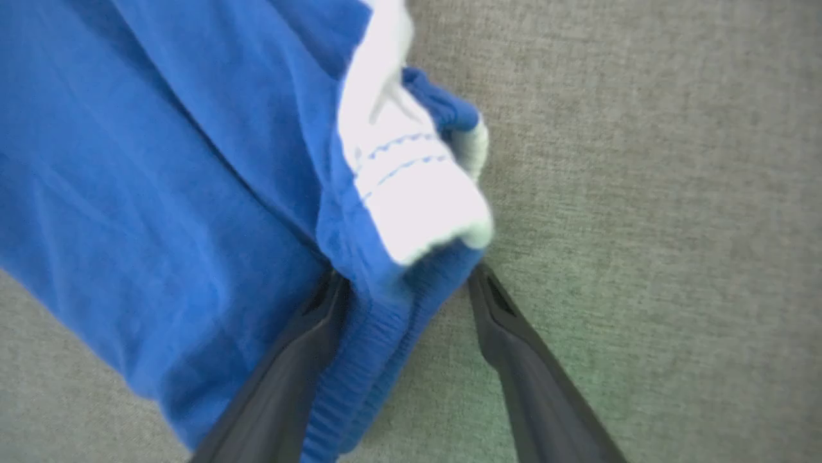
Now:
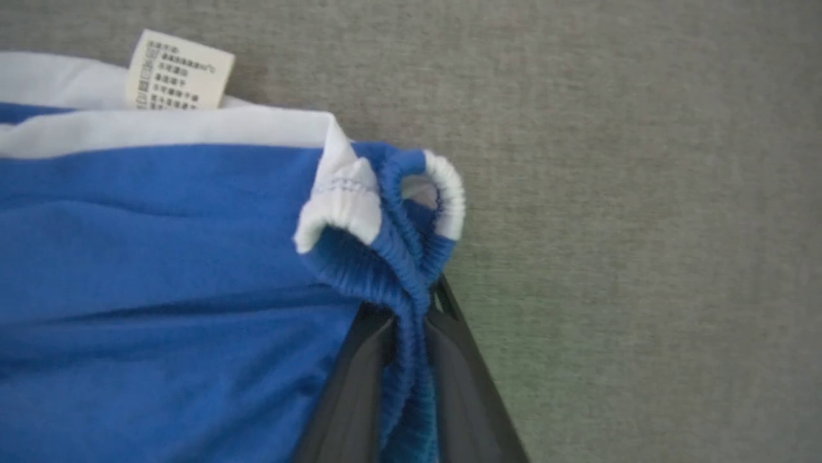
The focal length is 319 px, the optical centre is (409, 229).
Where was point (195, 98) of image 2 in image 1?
out of view
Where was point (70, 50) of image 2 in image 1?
out of view
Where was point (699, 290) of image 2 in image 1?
out of view
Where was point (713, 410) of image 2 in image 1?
out of view
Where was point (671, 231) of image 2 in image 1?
out of view
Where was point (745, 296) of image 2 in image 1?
out of view
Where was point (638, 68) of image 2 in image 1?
out of view
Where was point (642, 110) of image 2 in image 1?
out of view
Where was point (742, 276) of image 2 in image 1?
out of view
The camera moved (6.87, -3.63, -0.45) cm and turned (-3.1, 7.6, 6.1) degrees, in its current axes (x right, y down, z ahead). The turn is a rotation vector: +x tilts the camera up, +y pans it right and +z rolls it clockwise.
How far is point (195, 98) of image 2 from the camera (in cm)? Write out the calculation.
In image 1: out of view, so can't triangulate
Estimated depth ≈ 9.1 cm
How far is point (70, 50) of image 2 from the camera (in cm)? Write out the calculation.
In image 1: out of view, so can't triangulate
Estimated depth ≈ 9.3 cm
